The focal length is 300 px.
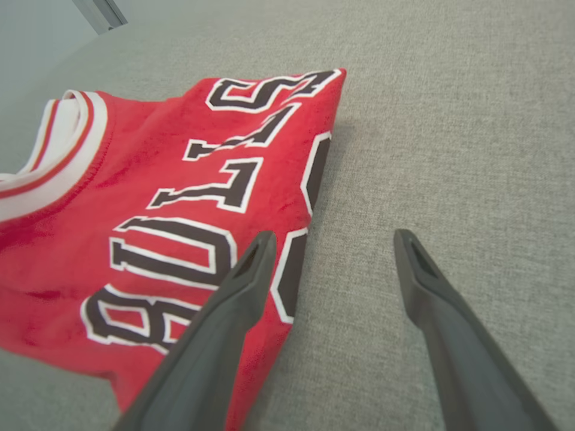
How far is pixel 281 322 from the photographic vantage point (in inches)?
4.45

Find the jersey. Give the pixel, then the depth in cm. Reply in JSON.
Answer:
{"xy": [136, 203], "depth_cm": 15.5}

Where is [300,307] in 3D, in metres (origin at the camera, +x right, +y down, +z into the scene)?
(0.006, 0.040, 0.128)

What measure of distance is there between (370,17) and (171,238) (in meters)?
0.24

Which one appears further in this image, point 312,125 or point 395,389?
point 312,125

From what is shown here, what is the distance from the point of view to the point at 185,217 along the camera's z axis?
0.12 metres

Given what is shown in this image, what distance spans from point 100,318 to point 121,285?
0.051 feet

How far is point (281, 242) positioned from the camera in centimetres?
11.7

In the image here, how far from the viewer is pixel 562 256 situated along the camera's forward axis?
0.328 feet

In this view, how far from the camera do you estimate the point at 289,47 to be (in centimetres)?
24.3

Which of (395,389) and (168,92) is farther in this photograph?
(168,92)

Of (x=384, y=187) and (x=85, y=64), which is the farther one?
(x=85, y=64)

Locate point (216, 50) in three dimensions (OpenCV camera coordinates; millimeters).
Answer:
(-66, -155, 282)

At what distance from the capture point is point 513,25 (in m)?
0.18

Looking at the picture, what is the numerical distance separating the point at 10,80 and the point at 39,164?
0.77 m

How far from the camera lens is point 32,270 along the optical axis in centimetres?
15.0

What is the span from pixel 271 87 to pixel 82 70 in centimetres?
35.3

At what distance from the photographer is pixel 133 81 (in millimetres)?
301
